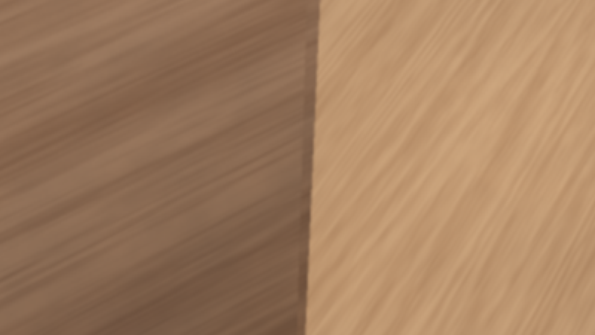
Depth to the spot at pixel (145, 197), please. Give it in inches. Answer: 16.9 in from the camera.
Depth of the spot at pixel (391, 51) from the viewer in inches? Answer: About 31.9 in.
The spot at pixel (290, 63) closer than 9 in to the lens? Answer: no
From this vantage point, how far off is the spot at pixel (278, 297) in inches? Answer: I'd estimate 22.3 in.
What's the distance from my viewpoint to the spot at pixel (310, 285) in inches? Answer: Estimated at 27.7 in.
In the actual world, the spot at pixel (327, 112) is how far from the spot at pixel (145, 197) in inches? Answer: roughly 14.2 in
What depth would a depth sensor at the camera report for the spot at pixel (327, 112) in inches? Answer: It's 30.7 in away.
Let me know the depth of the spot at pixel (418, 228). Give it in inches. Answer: It's about 28.6 in away.
